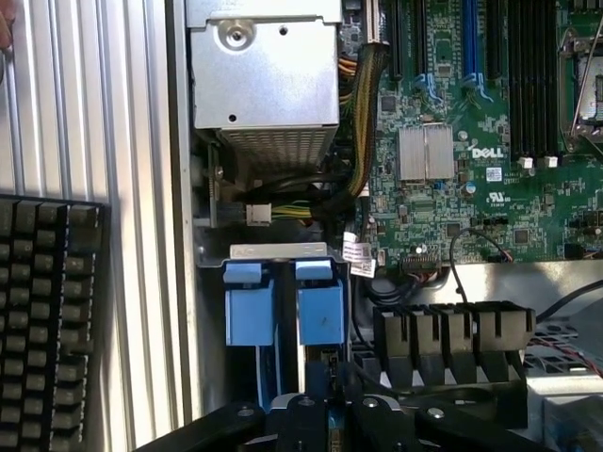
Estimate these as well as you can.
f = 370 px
depth at pixel (393,46): 29.6 cm
pixel (231,83) observed depth: 15.6 cm
camera distance difference the motherboard seen at (490,122) vs pixel (196,178): 13.9 cm
